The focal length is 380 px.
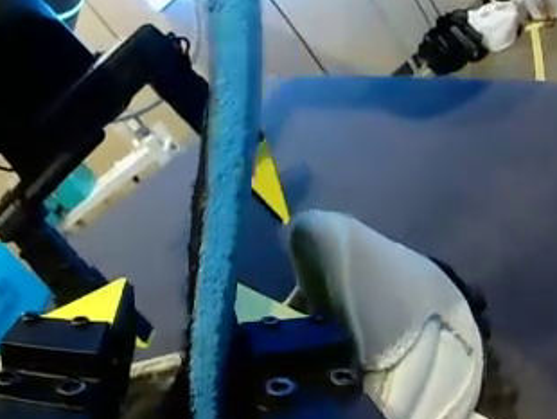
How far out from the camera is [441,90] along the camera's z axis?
354mm

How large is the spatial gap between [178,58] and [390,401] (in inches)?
6.10

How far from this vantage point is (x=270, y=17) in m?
1.942

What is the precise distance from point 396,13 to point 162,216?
207.0 cm

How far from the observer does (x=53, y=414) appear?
0.188 feet

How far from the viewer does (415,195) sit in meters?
0.277

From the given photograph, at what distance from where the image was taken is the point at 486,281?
0.185 m

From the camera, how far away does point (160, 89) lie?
0.160 metres

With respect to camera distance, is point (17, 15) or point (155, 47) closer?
point (17, 15)

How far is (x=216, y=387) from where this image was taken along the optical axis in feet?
0.257

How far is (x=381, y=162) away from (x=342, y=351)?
275mm

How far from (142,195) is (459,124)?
2.239ft

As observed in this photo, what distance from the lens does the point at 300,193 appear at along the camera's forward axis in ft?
1.282

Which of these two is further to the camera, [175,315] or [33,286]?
[33,286]

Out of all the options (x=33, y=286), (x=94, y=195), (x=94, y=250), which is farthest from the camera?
(x=94, y=195)

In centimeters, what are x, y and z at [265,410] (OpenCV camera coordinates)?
(0.0, 4.0, 6.8)

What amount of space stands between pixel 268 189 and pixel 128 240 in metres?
0.510

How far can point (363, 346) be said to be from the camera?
0.088 meters

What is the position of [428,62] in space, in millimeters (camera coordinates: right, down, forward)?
(954, -817, 2061)

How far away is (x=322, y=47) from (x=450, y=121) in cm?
194.8

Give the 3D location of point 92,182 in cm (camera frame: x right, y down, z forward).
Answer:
(-97.7, -12.3, 183.9)

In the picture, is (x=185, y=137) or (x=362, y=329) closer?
(x=362, y=329)

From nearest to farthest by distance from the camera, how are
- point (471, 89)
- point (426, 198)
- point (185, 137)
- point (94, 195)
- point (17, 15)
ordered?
point (17, 15), point (426, 198), point (471, 89), point (94, 195), point (185, 137)
